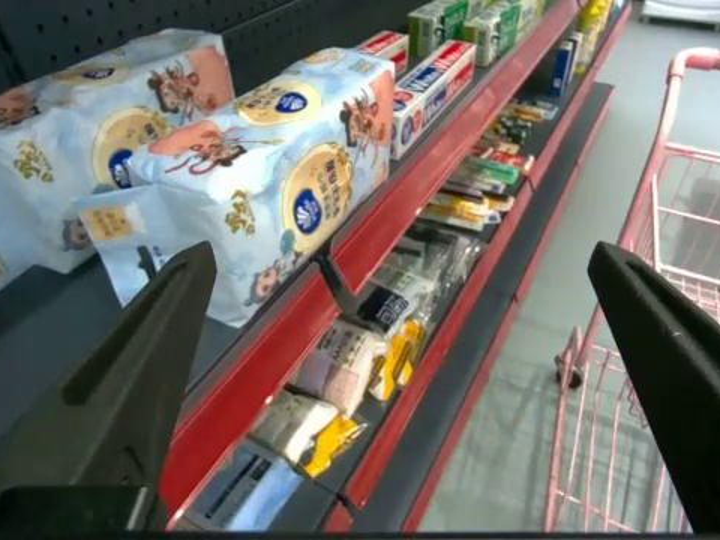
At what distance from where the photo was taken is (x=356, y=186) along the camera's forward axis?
36.9 centimetres

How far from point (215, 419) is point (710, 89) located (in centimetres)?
307.8

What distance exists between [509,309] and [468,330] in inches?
5.90

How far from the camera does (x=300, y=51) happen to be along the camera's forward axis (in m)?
0.767

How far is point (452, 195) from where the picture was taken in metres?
1.071

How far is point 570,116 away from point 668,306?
4.784 feet

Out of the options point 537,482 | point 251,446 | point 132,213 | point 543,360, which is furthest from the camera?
point 543,360

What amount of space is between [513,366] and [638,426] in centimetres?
33.1

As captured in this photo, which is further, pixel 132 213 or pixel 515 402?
pixel 515 402

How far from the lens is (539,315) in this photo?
1.486 m

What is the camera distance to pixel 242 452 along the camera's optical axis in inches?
25.50

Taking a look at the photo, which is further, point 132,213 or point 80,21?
point 80,21

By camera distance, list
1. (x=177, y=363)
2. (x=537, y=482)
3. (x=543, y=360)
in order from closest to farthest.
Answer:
(x=177, y=363) → (x=537, y=482) → (x=543, y=360)

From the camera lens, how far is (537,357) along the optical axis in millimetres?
1380

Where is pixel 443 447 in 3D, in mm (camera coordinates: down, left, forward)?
(392, -182, 1073)

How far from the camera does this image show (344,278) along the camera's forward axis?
37.3 cm

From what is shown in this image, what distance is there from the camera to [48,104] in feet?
1.095

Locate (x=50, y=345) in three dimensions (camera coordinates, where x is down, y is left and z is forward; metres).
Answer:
(0.048, 0.195, 0.312)

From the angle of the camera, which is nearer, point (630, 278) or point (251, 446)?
point (630, 278)

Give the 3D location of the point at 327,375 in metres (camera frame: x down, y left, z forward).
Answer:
(0.155, 0.047, 0.716)

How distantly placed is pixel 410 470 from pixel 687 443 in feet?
3.352

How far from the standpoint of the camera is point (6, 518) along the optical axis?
62 mm

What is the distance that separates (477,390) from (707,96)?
2.250 metres
